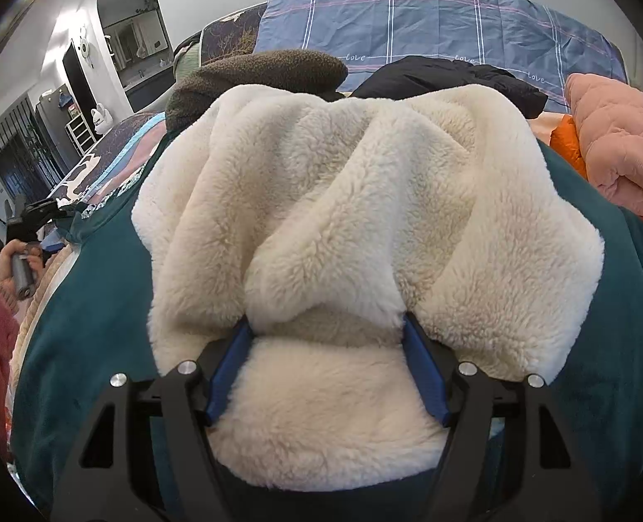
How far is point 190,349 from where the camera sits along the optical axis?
0.09m

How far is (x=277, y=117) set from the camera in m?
0.11

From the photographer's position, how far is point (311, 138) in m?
0.11

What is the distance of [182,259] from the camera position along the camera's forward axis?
3.56 inches

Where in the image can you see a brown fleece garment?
(258, 81)

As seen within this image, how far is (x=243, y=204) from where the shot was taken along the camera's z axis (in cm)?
10.1

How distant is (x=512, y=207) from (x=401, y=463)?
101 mm

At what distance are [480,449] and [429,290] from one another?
0.07 meters

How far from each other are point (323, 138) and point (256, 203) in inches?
1.67

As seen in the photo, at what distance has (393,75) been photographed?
0.25 metres

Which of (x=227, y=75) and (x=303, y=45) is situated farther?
(x=303, y=45)

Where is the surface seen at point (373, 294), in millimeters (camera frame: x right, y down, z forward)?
(19, 12, 93)

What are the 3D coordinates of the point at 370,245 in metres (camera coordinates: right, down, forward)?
(0.018, -0.006, 0.092)

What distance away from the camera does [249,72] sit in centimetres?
26.2

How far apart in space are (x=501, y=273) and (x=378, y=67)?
85.2 centimetres

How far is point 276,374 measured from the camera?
0.273ft

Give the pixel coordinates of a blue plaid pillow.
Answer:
(430, 26)

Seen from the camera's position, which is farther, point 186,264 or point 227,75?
point 227,75

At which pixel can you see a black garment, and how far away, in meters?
[450, 81], 0.210 meters

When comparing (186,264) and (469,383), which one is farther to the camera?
(186,264)
